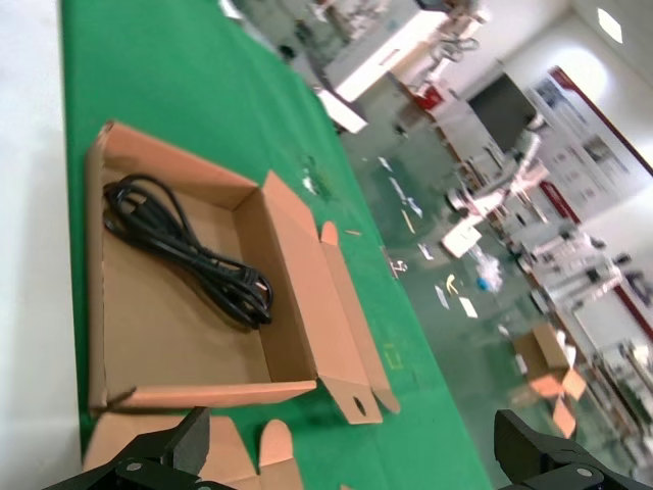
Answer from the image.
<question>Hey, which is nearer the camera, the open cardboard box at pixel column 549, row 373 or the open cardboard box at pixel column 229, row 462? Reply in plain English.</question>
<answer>The open cardboard box at pixel column 229, row 462, it seems.</answer>
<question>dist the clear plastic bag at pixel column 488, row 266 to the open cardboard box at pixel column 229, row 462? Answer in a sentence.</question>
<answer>They're about 5.306 meters apart.</answer>
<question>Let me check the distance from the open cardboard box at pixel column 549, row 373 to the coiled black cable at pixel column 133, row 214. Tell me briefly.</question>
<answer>roughly 4.175 meters</answer>
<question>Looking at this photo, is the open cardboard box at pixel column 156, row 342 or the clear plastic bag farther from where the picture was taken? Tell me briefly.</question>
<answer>Looks like the clear plastic bag.</answer>
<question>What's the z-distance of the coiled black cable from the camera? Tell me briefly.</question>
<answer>Maybe 0.351 meters.</answer>
